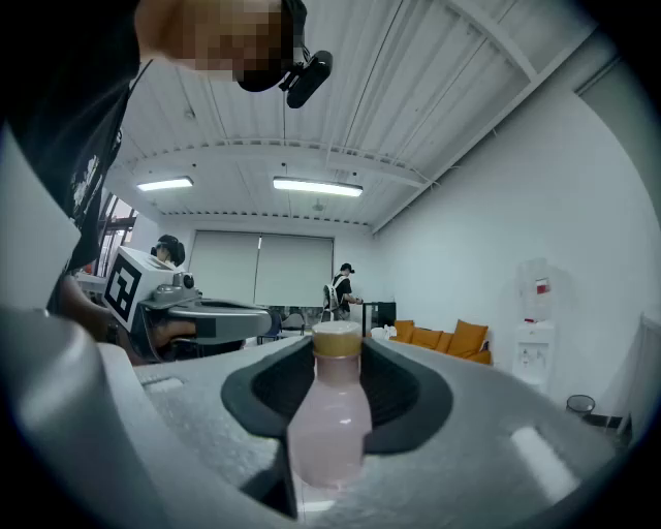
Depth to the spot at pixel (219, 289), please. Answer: ~3.39m
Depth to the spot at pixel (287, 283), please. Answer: ~3.76m
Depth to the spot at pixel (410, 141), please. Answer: ~1.61m
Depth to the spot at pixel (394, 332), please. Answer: ~2.63m
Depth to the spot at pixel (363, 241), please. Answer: ~4.14m
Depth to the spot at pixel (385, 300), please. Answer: ~3.51m
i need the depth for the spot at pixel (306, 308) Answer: ~3.71m
